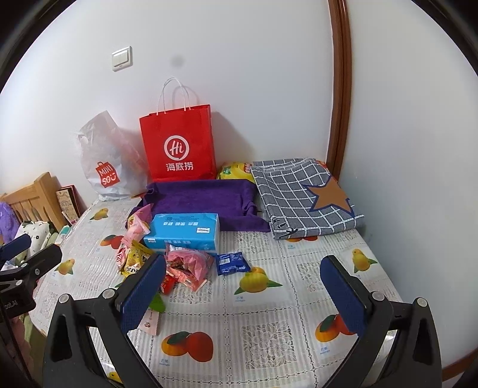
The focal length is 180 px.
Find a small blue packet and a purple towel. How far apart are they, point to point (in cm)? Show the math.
Small blue packet: pixel (228, 263), depth ~ 34.1 cm
Purple towel: pixel (229, 198), depth ~ 55.2 cm
Difference in the image plane ~ 13.0 cm
Depth difference = 55.2 - 34.1 = 21.1 cm
Distance = sqrt(difference in the image plane**2 + depth difference**2) = sqrt(13.0**2 + 21.1**2) = 24.8 cm
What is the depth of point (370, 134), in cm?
45.0
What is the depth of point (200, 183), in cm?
59.4
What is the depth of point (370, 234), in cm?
49.7
